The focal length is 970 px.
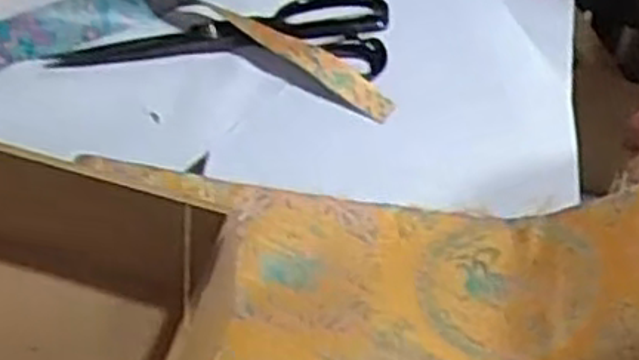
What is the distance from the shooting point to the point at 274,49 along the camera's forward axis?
25.78 inches

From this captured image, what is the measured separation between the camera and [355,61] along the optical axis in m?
0.670

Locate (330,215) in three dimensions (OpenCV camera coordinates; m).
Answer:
(0.007, 0.021, 0.589)

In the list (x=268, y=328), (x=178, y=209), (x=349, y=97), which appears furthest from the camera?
(x=349, y=97)

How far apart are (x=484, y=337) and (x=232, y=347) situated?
0.462 ft

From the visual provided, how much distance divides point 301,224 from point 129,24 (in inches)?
8.00

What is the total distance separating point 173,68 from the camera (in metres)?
0.664

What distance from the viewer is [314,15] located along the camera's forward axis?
2.280 feet

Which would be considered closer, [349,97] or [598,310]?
[598,310]

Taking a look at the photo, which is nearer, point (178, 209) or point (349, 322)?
point (178, 209)

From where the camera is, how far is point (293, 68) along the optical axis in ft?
2.131

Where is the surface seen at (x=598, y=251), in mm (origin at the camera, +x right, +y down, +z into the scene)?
(157, 40, 551)

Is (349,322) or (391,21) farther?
(391,21)

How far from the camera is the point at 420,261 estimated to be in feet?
1.905

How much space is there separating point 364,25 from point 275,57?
3.06 inches

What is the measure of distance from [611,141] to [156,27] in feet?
2.562

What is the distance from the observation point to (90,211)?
0.519 meters

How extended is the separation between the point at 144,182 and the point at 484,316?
8.56 inches

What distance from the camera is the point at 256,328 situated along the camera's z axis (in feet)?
1.790

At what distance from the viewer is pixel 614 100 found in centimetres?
130.2

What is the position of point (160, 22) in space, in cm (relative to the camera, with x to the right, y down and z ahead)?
(-11.1, -10.9, 67.6)

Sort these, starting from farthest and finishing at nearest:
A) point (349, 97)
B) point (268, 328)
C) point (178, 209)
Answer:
point (349, 97) > point (268, 328) > point (178, 209)

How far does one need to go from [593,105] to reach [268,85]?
76.0 cm
